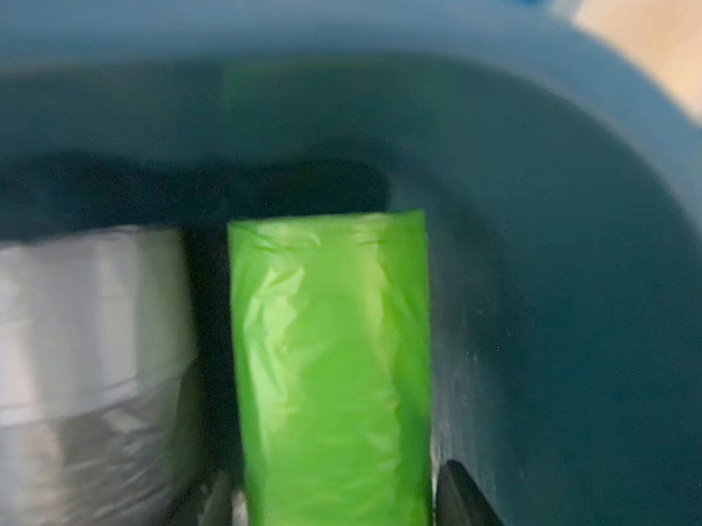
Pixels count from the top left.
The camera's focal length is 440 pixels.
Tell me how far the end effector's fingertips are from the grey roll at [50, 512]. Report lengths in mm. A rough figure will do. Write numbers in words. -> Fifty-one millimetres
